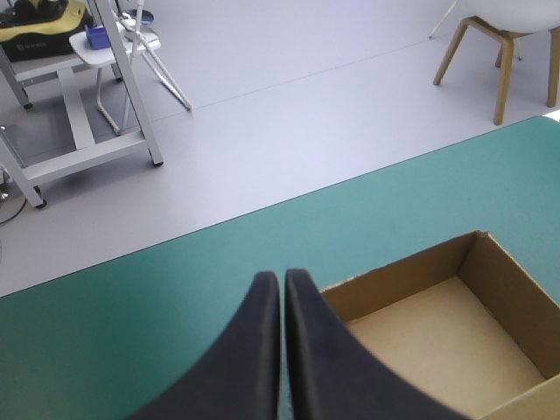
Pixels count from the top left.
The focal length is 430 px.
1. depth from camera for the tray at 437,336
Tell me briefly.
The z-distance from the camera to the tray at 437,336 is 596mm.
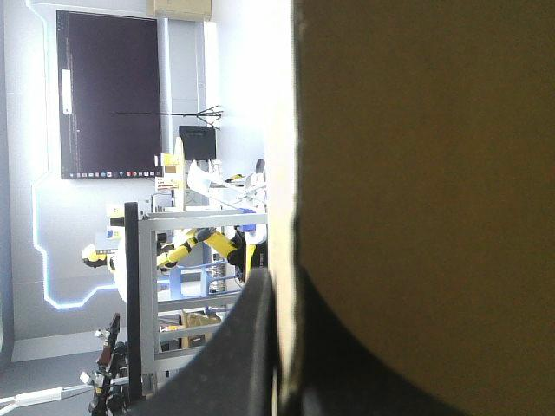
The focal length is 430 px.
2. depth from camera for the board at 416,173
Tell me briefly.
The z-distance from the camera to the board at 416,173 is 84mm.
